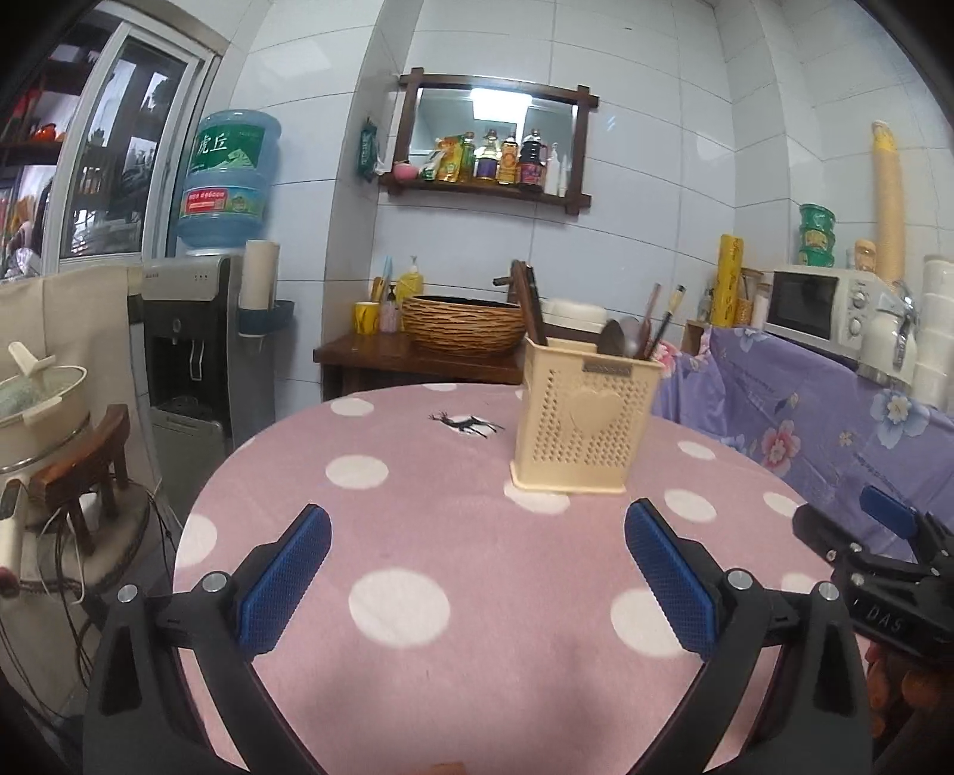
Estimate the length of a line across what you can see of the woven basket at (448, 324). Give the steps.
True size ≈ 14.8 cm
Edges: (459, 354), (465, 298)
Size in the image = √((465 - 459)² + (354 - 298)²) = 56 px
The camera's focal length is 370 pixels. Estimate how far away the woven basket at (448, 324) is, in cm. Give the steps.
Depth = focal length × true size / size in the image = 370 × 14.8 / 56 = 97.8 cm
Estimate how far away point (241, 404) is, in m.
0.84
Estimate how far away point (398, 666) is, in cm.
17.1
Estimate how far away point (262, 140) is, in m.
0.65
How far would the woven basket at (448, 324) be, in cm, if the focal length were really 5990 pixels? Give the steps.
Depth = focal length × true size / size in the image = 5990 × 14.8 / 56 = 1583.1 cm
